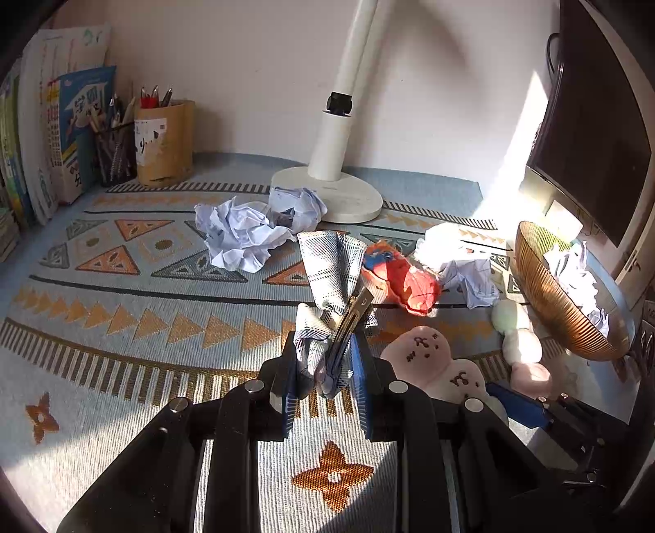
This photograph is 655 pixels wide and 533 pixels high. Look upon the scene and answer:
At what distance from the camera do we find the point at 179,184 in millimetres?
303

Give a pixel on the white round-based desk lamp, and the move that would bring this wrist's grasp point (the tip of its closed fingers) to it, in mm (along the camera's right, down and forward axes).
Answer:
(327, 193), offset (5, -138, 185)

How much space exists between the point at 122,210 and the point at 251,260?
0.21 metres

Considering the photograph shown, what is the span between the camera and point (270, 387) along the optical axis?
0.08 meters

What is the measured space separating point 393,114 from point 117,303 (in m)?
0.46

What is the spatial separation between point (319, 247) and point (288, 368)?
5.6cm

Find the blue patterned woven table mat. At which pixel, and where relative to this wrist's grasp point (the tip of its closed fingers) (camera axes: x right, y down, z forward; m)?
[123, 295], offset (-0.162, -0.017, 0.024)

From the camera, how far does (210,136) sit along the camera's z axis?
13.60 inches

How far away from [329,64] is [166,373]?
1.411 feet

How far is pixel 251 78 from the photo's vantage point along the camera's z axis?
290mm

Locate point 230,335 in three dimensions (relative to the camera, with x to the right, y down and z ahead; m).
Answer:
(-0.063, 0.042, 0.157)

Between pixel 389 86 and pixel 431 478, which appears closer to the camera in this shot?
pixel 431 478

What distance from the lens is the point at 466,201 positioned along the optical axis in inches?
17.12

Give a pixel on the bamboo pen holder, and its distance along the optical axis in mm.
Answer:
(163, 143), 251 mm

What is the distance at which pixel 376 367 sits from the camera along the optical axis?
90 mm

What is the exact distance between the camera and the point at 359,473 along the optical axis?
106 mm

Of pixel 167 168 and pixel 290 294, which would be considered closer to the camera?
pixel 290 294

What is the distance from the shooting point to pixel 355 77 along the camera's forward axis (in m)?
0.26

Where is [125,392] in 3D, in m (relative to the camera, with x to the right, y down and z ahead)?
(-0.121, 0.072, 0.105)

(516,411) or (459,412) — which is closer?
(459,412)
